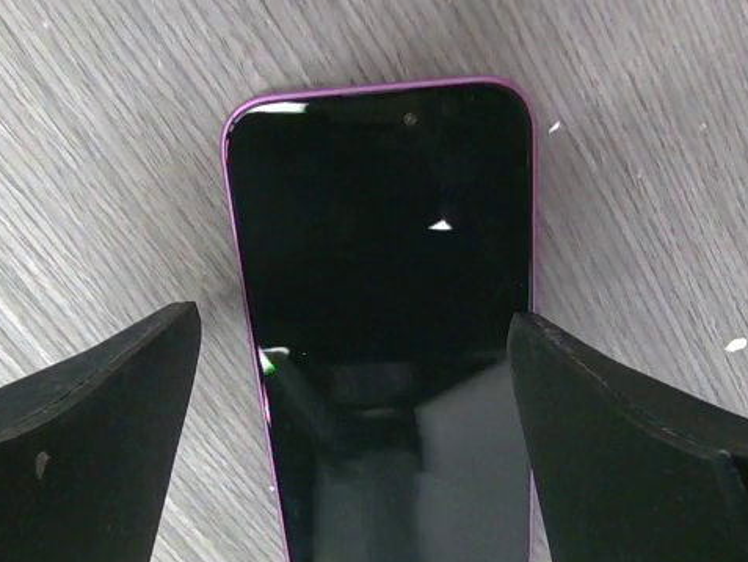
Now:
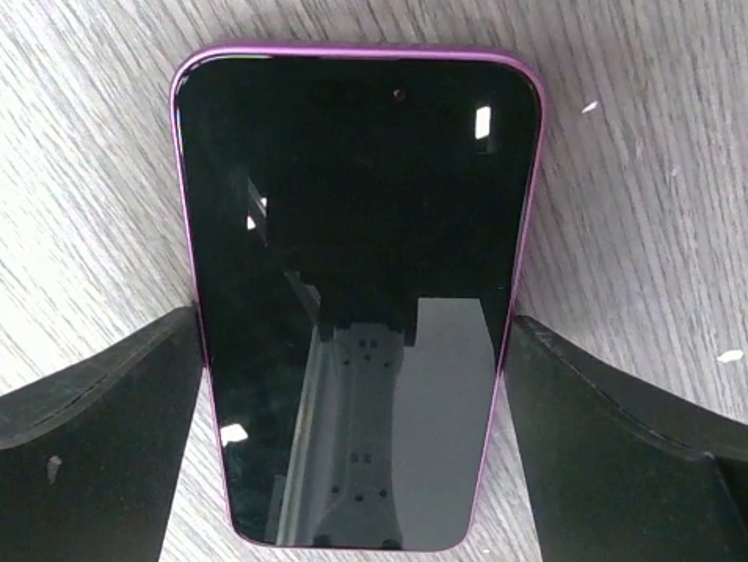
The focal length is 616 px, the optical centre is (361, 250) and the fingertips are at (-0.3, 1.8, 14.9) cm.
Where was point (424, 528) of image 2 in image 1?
out of view
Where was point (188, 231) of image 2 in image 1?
[239, 271]
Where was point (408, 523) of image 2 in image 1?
[459, 560]
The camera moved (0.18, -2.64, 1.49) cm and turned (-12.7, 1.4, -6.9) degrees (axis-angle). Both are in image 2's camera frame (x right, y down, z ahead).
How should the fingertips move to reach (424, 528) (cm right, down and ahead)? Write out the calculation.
Match in image 1: out of view, so can't triangulate
Depth ≈ 17.4 cm
Right of the camera = (x − centre x) × depth ÷ focal length = (424 − 361) × 17.4 ÷ 616 = 1.8 cm
Down from the camera = (y − centre y) × depth ÷ focal length = (528 − 250) × 17.4 ÷ 616 = 7.9 cm
From the fingertips = (right, down, depth) − fingertips = (1.8, 7.9, 17.4) − (-0.3, 1.8, 14.9) = (2.1, 6.1, 2.5) cm
Between the fingers? no
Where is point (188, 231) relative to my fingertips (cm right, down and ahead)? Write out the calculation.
Match in image 1: (239, 271)
Lens distortion: small
Without the rotation = (239, 271) rotated by (12.7, -1.4, 6.9) degrees = (227, 117)
Parallax in y = 117 − 231 = -114 px
Pixels from centre = 117 − 250 = -133 px
Depth = (focal length × move down − pixels from centre × move ahead) ÷ parallax = (616 × (-2.64) − (-133) × 1.49) ÷ (-114) = (-1626.24 − (-198.17)) ÷ (-114) = -1428.07 ÷ (-114) = 12.5 cm
Right of the camera = (x − centre x) × depth ÷ focal length = (188 − 361) × 12.5 ÷ 616 = -3.5 cm
Down from the camera = (y − centre y) × depth ÷ focal length = (231 − 250) × 12.5 ÷ 616 = -0.4 cm
From the fingertips = (right, down, depth) − fingertips = (-3.5, -0.4, 12.5) − (-0.3, 1.8, 14.9) = (-3.2, -2.2, -2.4) cm
Between the fingers? no
